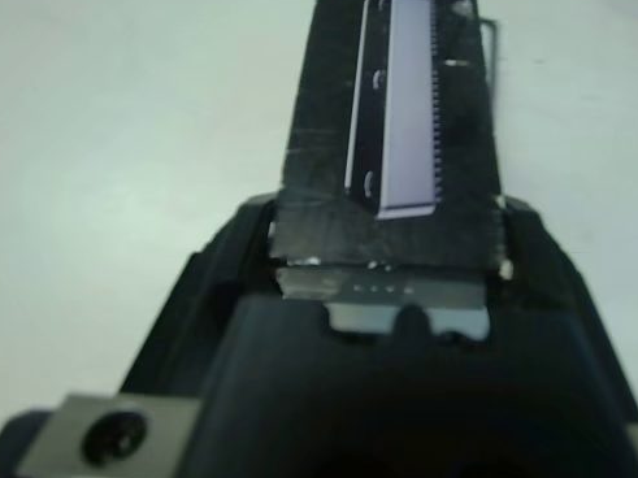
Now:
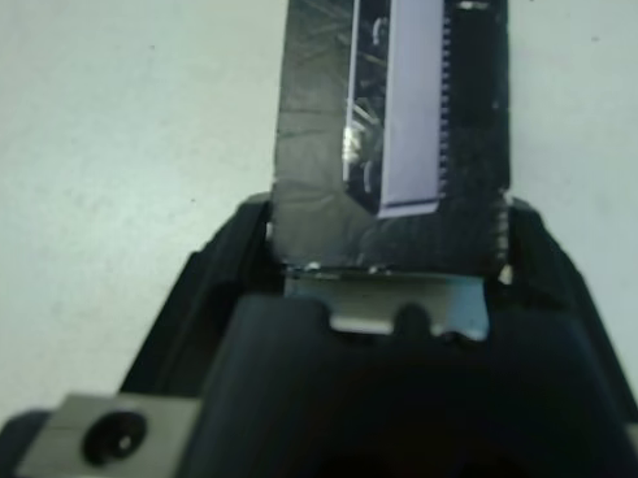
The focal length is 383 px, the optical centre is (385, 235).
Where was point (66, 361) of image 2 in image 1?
hidden
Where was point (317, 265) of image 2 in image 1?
moved
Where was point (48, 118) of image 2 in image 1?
[183, 149]
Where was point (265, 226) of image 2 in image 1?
on the gripper
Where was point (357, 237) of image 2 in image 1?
moved
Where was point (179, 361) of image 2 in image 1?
on the gripper
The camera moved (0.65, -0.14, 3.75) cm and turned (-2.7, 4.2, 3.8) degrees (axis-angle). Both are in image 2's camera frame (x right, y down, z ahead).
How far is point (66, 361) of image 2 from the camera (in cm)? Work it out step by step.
Same point in image 1: hidden, so can't triangulate
Depth by eye ≈ 10.8 cm
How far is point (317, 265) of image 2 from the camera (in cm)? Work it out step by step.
Same point in image 1: it moved, so can't triangulate
Depth by eye ≈ 8.6 cm
